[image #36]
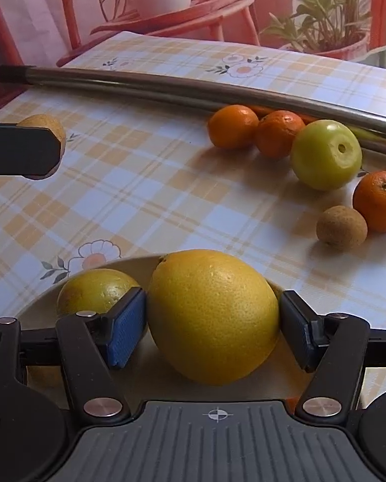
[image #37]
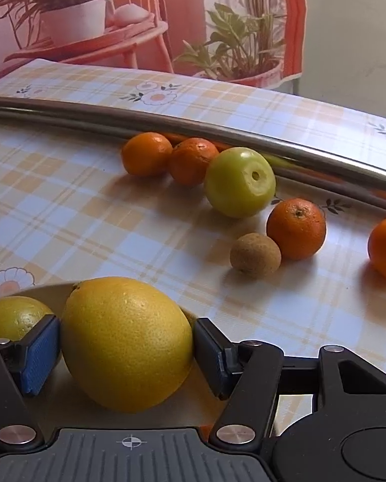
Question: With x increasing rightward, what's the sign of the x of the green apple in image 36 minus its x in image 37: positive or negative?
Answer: positive

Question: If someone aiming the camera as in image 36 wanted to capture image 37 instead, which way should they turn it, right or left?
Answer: right

